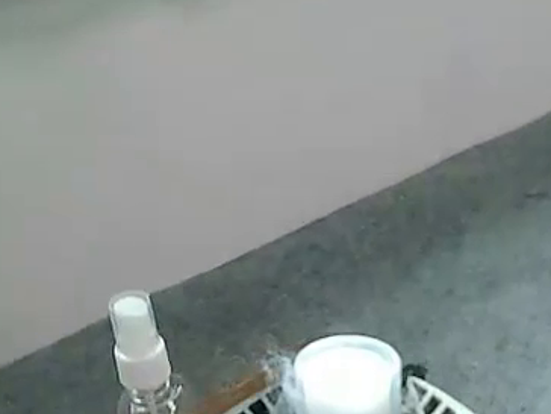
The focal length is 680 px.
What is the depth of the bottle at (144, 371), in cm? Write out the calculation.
Actual size ≈ 2.2 cm
Endpoints: (119, 373), (172, 369)
Size in the image = √((172 − 119)² + (373 − 369)²) = 53 px
Depth = focal length × actual size / size in the image = 680 × 2.2 / 53 = 28.2 cm
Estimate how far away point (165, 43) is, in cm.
42.9
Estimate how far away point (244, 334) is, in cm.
47.3
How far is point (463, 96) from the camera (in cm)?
59.7
